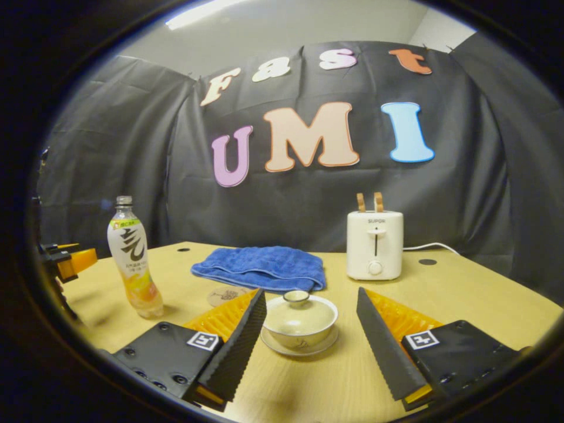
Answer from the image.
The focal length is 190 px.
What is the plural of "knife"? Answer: Knives
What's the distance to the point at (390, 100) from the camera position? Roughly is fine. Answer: roughly 0.55 m
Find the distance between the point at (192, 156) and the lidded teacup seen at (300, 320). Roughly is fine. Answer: roughly 1.05 m
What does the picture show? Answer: A gripper's two jaws reach towards a lidded teacup on a wooden table, with a bottle, a towel and a toaster nearby and large letters on a black backdrop.
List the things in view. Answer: There is a drink bottle, a folded towel, a lidded teacup on a saucer, a toaster with bread, a table, gripper jaws, and letters on a black backdrop.
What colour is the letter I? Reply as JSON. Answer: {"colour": "light blue"}
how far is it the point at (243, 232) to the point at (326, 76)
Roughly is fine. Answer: roughly 0.92 m
